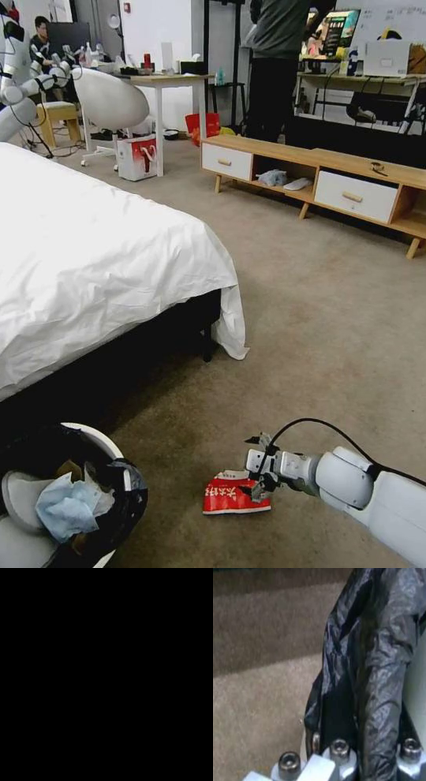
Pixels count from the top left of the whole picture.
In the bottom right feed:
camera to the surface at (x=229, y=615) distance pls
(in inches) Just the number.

18.8

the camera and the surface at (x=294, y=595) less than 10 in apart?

nope

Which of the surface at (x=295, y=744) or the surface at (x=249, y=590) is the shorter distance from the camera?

surface at (x=295, y=744)

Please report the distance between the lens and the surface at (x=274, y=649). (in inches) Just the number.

18.6

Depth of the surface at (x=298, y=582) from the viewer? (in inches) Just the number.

21.4

